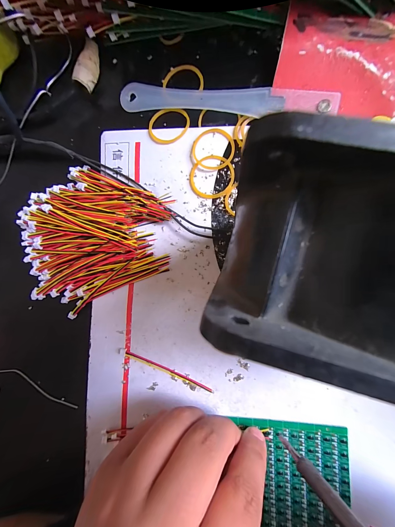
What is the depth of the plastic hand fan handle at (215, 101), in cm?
15.1
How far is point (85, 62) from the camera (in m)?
0.159
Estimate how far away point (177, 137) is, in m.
0.156
